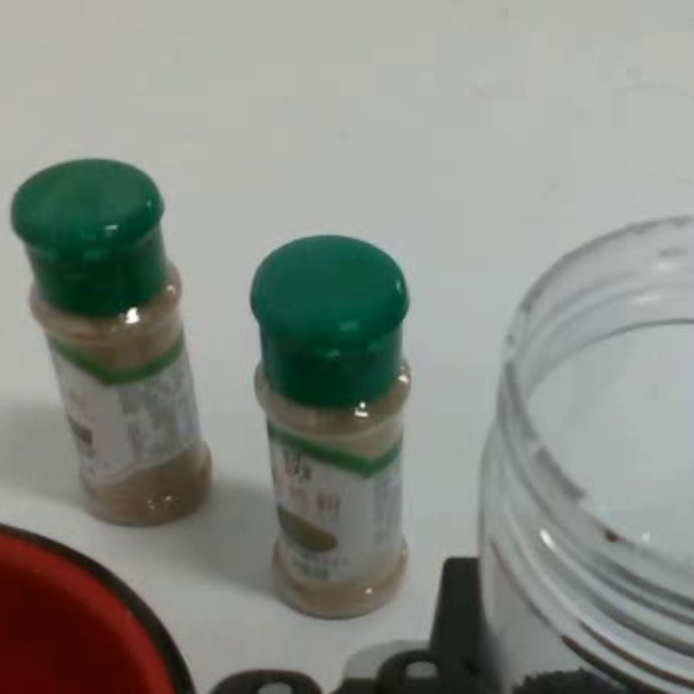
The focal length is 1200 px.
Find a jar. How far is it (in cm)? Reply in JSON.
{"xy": [104, 294], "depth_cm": 30.1}
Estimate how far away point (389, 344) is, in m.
0.277
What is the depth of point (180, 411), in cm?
34.1
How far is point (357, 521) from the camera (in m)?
0.310
